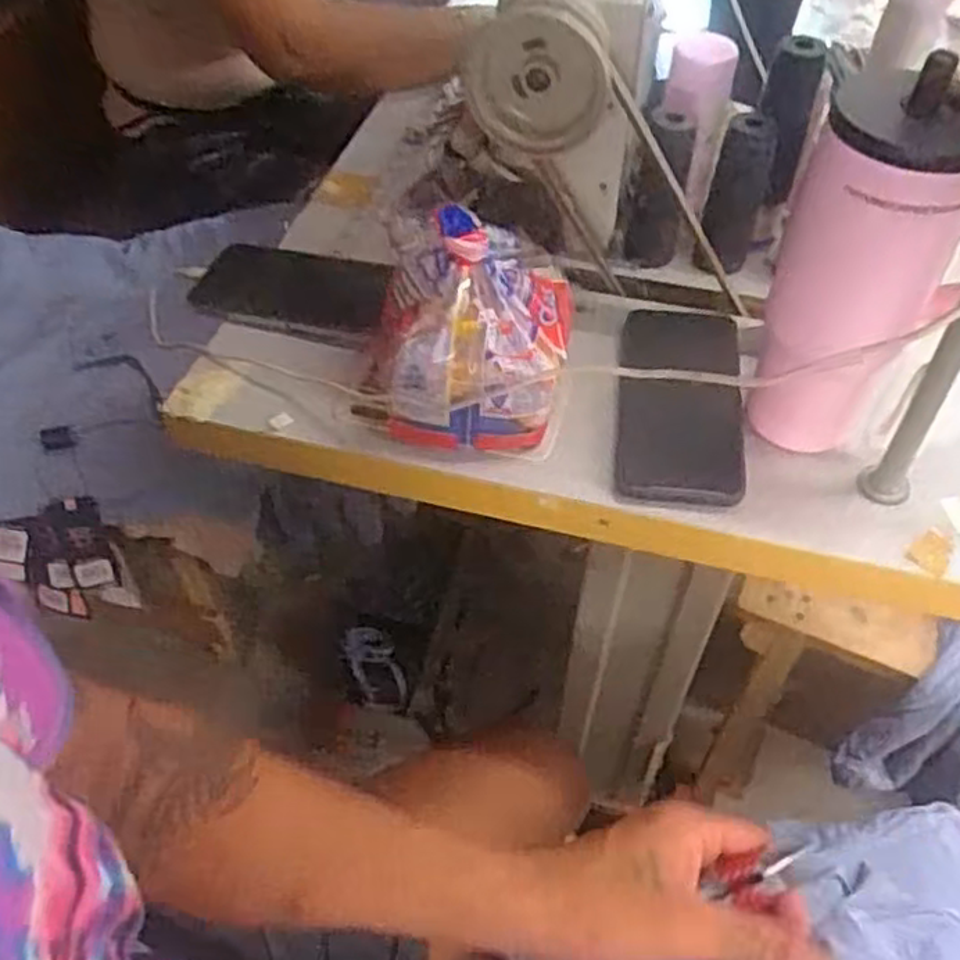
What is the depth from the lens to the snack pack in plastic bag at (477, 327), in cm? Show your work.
Edges: (464, 206), (398, 440)
Physical size across the line of sight ≈ 15.4 cm
Size in pixels = √((464 − 398)² + (440 − 206)²) = 243 px
Focal length ≈ 900 px
Depth = focal length × physical size / size in pixels = 900 × 15.4 / 243 = 57.0 cm
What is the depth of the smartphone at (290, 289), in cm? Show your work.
Edges: (199, 279), (383, 309)
Physical size across the line of sight ≈ 14.0 cm
Size in pixels = √((383 − 199)² + (309 − 279)²) = 186 px
Depth = focal length × physical size / size in pixels = 900 × 14.0 / 186 = 67.7 cm
